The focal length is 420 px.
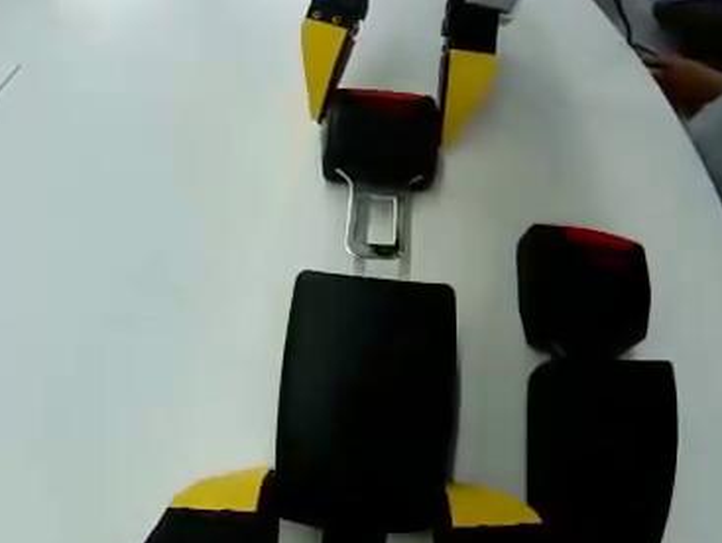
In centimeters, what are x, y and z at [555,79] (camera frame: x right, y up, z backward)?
(13.0, 12.8, -23.5)

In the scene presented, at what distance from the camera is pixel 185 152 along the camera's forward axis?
0.188 metres

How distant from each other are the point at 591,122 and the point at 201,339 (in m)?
0.242

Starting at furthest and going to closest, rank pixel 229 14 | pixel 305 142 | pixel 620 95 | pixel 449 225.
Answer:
pixel 229 14, pixel 620 95, pixel 305 142, pixel 449 225

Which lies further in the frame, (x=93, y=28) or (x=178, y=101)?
(x=93, y=28)

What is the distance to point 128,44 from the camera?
0.248 metres

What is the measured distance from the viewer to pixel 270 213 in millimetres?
171

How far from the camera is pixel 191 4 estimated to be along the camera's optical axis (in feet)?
0.914

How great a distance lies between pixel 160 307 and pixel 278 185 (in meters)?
0.073

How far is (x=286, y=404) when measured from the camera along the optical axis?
0.355 feet

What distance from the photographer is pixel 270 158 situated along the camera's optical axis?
18.7 cm

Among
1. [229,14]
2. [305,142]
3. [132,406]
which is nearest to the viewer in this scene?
[132,406]

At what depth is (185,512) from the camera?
77 millimetres

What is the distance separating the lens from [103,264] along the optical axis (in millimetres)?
157

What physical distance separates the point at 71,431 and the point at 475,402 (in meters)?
0.151

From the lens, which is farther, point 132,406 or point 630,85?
point 630,85

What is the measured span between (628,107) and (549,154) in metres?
0.108

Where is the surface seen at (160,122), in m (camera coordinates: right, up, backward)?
(-0.110, 0.082, -0.200)

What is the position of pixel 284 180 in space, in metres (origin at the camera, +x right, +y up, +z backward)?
(-0.034, 0.041, -0.180)

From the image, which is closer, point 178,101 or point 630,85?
point 178,101

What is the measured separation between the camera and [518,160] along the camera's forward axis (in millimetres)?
193

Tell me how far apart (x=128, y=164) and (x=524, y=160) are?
20.1cm

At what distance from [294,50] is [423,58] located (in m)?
0.081
